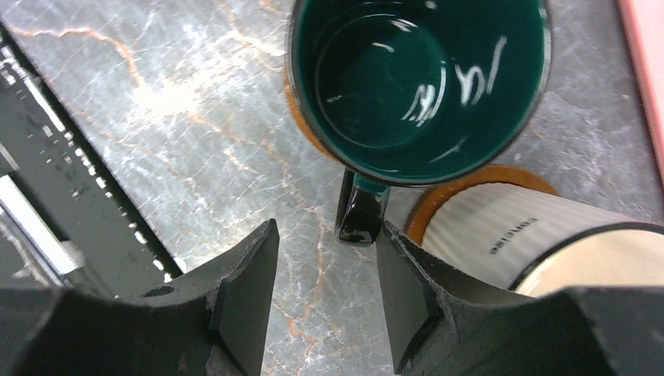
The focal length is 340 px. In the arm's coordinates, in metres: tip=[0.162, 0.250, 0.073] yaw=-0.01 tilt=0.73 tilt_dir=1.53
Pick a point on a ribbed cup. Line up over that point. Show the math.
Ribbed cup: at (532, 243)
Going straight down, the gripper lands at: (324, 198)
Offset right in the image ≈ 0.073 m
Offset up in the image ≈ 0.003 m
Image right, in the arm's axes = (cos(yaw), sin(yaw)) = (cos(-0.01), sin(-0.01)) = (1.000, -0.010)
Image up, in the arm's axes = (-sin(yaw), cos(yaw)) = (0.010, 1.000)
Move = offset right · image right + offset up · image up = 0.073 · (1.000, -0.010) + 0.003 · (0.010, 1.000) = (0.073, 0.002) m
Goal = tip + move = (0.162, 0.250) + (0.073, 0.002) = (0.235, 0.252) m
Distance to move = √(0.073² + 0.002²) = 0.073 m
Lined up to begin with (within 0.02 m)? 0.073 ≥ 0.02, so no
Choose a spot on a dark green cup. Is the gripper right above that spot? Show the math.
Dark green cup: at (419, 77)
Going straight down, the gripper lands at: (324, 198)
Offset right in the image ≈ 0.051 m
Offset up in the image ≈ 0.071 m
Image right, in the arm's axes = (cos(yaw), sin(yaw)) = (cos(-0.01), sin(-0.01)) = (1.000, -0.010)
Image up, in the arm's axes = (-sin(yaw), cos(yaw)) = (0.010, 1.000)
Move = offset right · image right + offset up · image up = 0.051 · (1.000, -0.010) + 0.071 · (0.010, 1.000) = (0.052, 0.070) m
Goal = tip + move = (0.162, 0.250) + (0.052, 0.070) = (0.214, 0.320) m
Distance to move = √(0.052² + 0.070²) = 0.087 m
Lined up (within 0.02 m)? 0.087 ≥ 0.02, so no
